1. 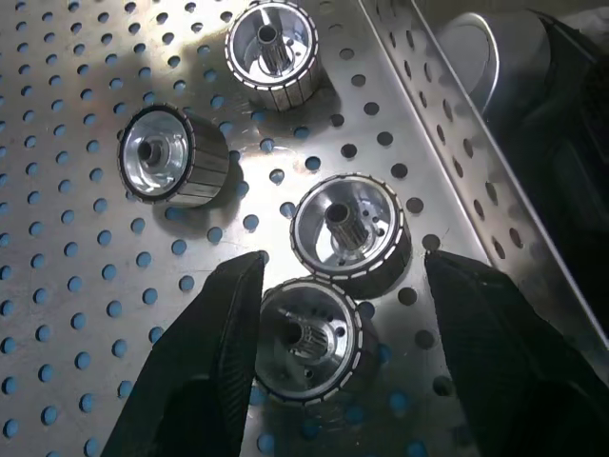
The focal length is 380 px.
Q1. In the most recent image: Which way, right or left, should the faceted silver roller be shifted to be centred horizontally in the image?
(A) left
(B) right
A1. B

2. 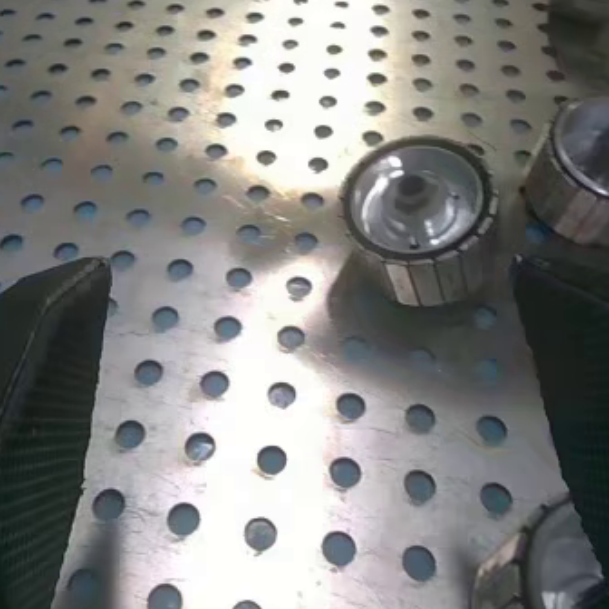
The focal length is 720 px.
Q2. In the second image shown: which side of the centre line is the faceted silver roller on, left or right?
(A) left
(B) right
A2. B

